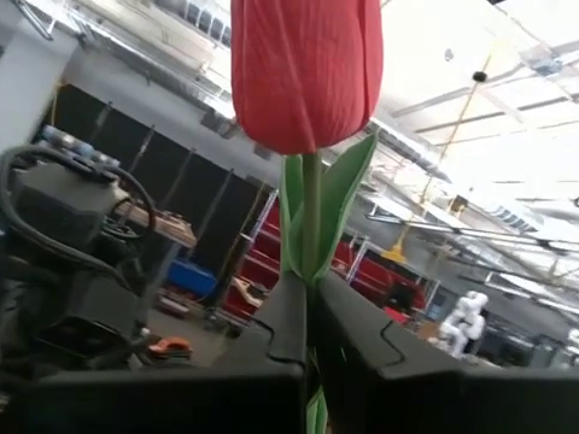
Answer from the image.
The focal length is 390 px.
Operator: Which of the red tulip at [306, 66] and the spot at pixel [122, 28] is the camera farther from?
Robot: Out of the red tulip at [306, 66] and the spot at pixel [122, 28], the one further from the camera is the spot at pixel [122, 28].
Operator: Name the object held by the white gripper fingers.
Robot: The gripper fingers are black; they hold an artificial-looking tulip.
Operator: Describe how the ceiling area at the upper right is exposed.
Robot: Very bright, overexposed
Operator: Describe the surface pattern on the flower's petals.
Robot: Faint lengthwise lines
